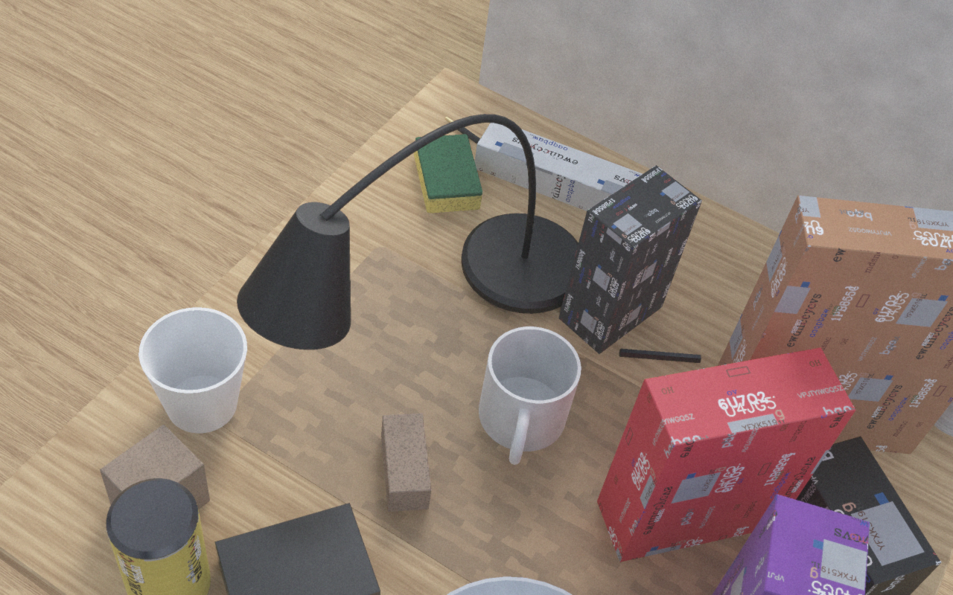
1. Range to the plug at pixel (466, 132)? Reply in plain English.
The camera sees the plug at pixel (466, 132) at a depth of 128.5 centimetres.
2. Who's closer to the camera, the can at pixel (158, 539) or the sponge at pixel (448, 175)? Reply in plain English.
Comparing how far the can at pixel (158, 539) and the sponge at pixel (448, 175) are from the camera, the nearer is the can.
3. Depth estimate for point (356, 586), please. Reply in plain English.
By my estimate, point (356, 586) is 90.6 centimetres from the camera.
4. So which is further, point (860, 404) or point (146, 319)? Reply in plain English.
Of point (860, 404) and point (146, 319), the one sitting further away is point (146, 319).
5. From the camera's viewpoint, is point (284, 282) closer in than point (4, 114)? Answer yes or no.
yes
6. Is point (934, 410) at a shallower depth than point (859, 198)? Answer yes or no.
yes
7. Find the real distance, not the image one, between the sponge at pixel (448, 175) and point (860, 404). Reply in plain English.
Between the sponge at pixel (448, 175) and point (860, 404), the distance is 47.9 centimetres.
